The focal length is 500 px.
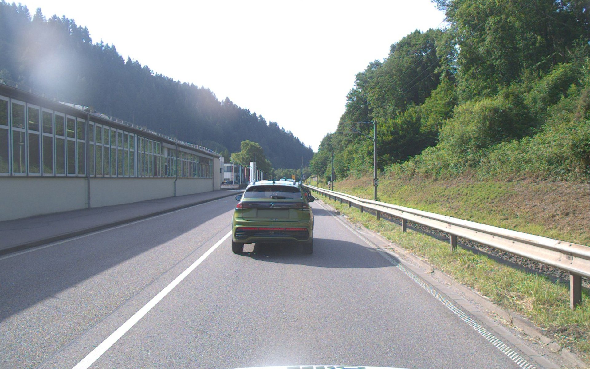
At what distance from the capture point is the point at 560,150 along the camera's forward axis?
85.2 ft

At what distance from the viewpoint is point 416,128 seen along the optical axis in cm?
7323

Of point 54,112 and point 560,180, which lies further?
point 560,180

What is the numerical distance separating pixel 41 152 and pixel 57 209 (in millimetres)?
2449

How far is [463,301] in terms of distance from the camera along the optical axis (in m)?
6.53

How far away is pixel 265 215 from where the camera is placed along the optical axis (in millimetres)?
9622

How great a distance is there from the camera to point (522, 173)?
30.5 metres

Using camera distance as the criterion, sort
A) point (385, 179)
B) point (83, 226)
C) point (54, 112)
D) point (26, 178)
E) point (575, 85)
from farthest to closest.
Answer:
point (385, 179) > point (575, 85) > point (54, 112) > point (26, 178) > point (83, 226)

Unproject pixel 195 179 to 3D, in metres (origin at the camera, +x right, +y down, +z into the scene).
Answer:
(-10.18, -0.16, 48.44)

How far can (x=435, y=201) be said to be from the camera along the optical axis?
37.6 meters

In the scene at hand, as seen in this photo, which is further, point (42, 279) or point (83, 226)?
point (83, 226)

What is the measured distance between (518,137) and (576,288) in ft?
125

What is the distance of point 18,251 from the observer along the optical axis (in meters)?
10.2

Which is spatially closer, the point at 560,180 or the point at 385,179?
the point at 560,180

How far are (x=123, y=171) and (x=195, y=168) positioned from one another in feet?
71.7

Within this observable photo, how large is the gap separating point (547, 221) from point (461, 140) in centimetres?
2046

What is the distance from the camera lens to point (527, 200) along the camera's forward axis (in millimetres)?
24759

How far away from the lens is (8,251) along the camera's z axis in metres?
9.91

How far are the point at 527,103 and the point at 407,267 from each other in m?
43.2

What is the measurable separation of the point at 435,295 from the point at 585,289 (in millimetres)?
1803

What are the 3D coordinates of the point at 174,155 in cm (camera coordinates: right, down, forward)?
(-986, -194, 3896)

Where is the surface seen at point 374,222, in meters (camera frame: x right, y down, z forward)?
(2.48, 1.31, 16.56)

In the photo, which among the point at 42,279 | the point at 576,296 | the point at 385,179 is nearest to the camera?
the point at 576,296
